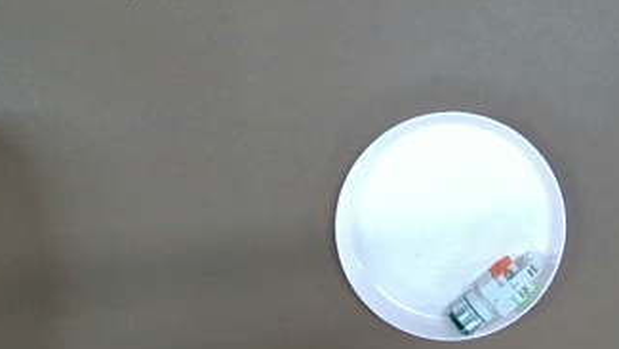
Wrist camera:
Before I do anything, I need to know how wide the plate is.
Roughly 18.4cm.
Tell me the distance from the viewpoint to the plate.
Roughly 59.9cm.
